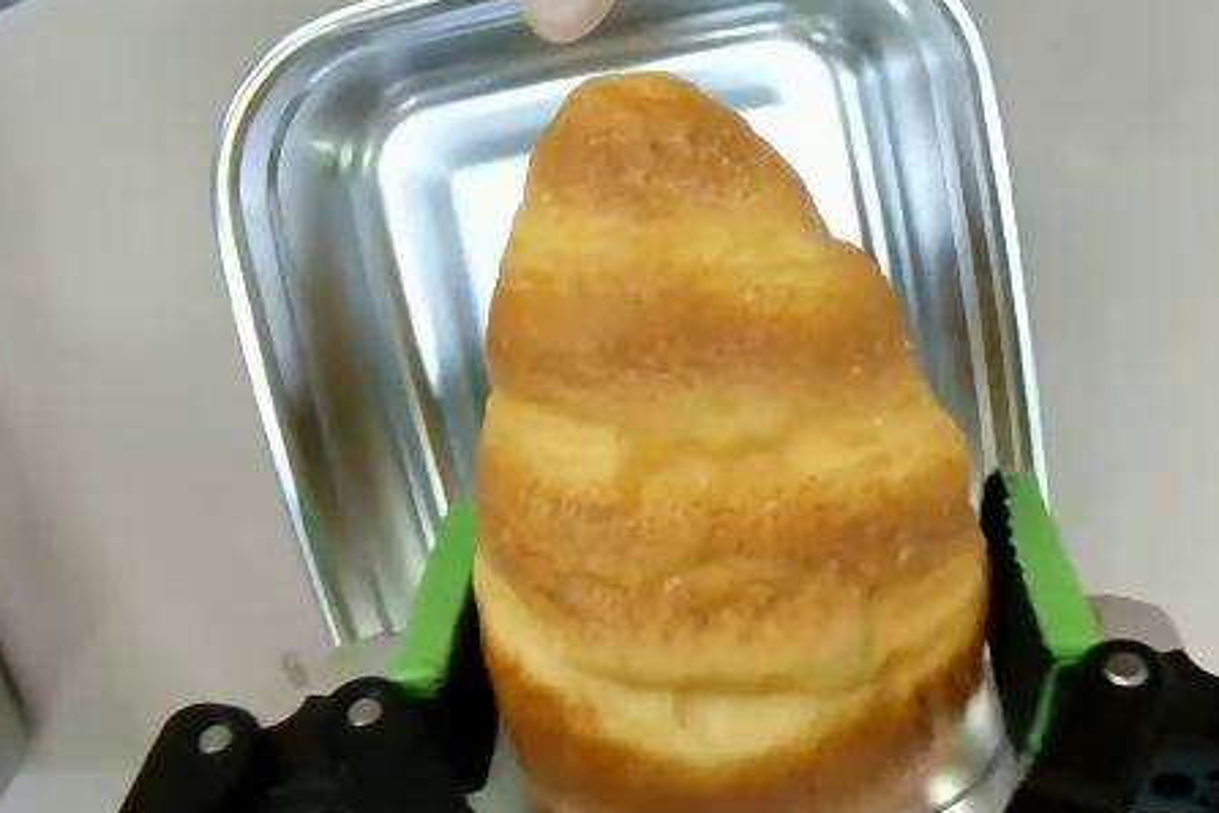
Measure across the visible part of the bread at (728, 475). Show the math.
Real size ≈ 5.6 cm
Edge pixels: (478, 470), (968, 481)
Size in pixels = √((968 − 478)² + (481 − 470)²) = 490 px
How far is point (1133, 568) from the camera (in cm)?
22.4
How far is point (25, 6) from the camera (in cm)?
19.6
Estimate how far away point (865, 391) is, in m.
0.105
